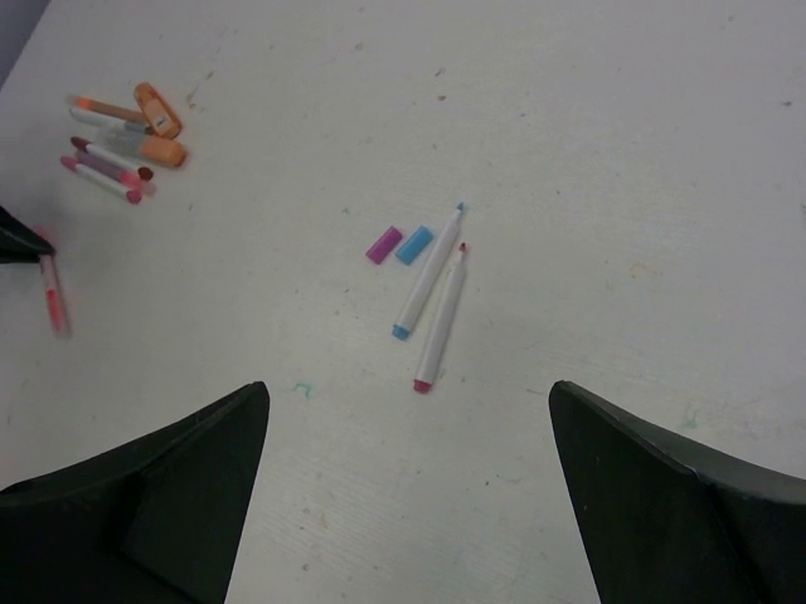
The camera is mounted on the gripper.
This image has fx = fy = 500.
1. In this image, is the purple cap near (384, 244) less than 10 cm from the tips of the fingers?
No.
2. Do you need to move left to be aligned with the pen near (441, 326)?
No.
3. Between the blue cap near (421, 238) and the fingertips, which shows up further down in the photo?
The fingertips.
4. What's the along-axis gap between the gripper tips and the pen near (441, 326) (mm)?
133 mm.
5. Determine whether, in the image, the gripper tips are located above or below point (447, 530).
Above.
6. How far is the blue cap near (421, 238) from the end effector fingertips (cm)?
23.5 cm.
